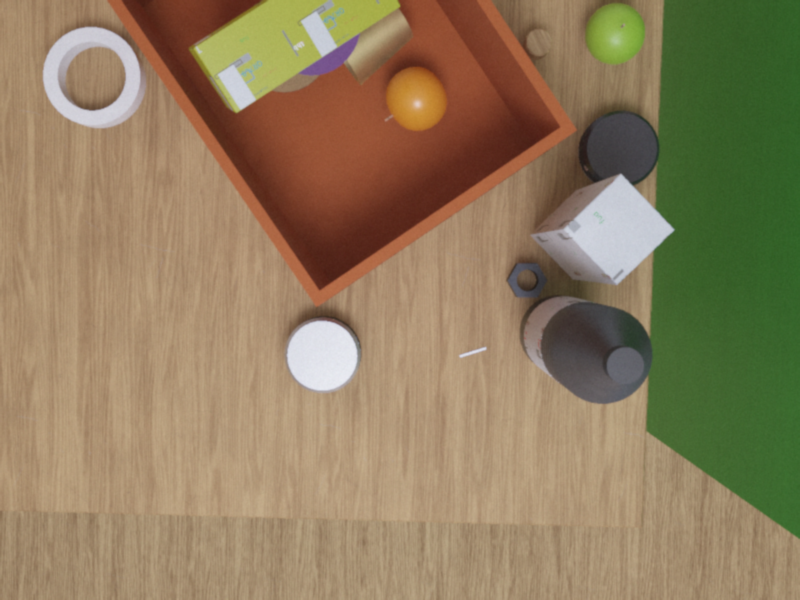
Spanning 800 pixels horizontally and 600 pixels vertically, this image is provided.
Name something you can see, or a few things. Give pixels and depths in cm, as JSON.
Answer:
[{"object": "can", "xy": [619, 147], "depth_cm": 99.3}]

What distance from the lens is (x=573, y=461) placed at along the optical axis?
41.14 inches

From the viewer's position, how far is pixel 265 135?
1.023m

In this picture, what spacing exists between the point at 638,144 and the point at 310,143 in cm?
36.5

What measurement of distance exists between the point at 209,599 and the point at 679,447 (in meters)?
1.061

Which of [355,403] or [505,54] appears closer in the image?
[505,54]

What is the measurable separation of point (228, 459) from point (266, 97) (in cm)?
41.7

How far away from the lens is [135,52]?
1.012 m

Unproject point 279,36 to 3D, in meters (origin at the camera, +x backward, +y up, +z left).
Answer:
(-0.831, 0.243, 0.111)

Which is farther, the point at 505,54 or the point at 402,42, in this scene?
the point at 402,42

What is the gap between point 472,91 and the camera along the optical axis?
102.1cm

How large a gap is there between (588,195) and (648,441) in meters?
1.177

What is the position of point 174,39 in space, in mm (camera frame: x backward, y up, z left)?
(-1018, 294, 254)

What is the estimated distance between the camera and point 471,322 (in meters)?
1.037

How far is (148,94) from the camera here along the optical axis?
1.024 meters

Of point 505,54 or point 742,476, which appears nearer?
point 505,54

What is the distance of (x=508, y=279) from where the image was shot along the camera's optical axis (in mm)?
1015

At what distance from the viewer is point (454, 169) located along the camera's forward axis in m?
1.026
